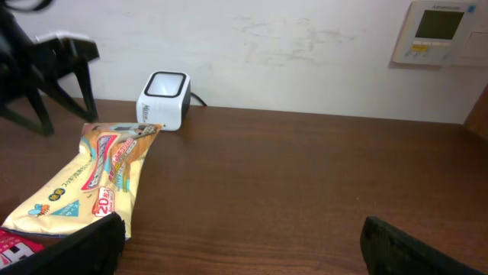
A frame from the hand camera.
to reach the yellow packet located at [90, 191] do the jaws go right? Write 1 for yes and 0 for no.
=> 0
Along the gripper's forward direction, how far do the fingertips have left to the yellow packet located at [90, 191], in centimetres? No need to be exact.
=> 17 centimetres
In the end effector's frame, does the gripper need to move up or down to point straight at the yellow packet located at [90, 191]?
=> down
